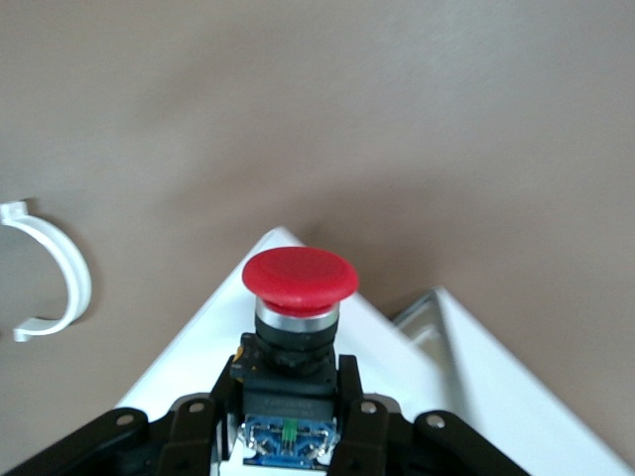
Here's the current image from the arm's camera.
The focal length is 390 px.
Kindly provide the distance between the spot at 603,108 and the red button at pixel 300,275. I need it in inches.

14.0

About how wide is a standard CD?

A standard CD is about 12 centimetres across.

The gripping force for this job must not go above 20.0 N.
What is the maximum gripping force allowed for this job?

20.0 N

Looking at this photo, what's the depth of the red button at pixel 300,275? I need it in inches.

5.1

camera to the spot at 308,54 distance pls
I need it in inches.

14.5

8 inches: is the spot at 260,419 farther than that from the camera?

no

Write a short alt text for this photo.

A robot gripper's view of a red push button in front of white angular shapes on a plain brownish surface.

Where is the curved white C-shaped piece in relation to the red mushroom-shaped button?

The curved white piece is to the left of the red button.

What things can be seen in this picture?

There is a red button with a silver collar on a dark base, a blue circuit board, black gripper parts, a curved white piece and some white angular shapes.

